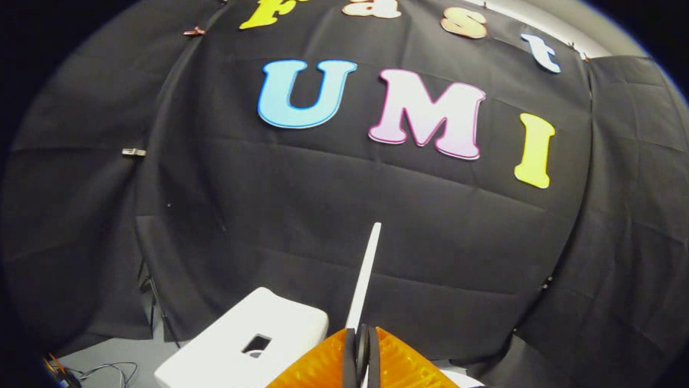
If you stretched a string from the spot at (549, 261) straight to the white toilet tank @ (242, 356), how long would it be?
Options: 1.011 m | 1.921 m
1.011 m
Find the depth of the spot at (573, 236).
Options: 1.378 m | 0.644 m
0.644 m
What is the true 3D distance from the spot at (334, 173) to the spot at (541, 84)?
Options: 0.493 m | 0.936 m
0.936 m
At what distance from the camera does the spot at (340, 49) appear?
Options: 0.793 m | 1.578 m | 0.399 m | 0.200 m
0.793 m
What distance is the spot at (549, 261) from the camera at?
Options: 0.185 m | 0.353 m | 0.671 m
0.671 m
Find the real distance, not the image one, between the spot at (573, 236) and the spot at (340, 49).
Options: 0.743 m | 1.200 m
1.200 m
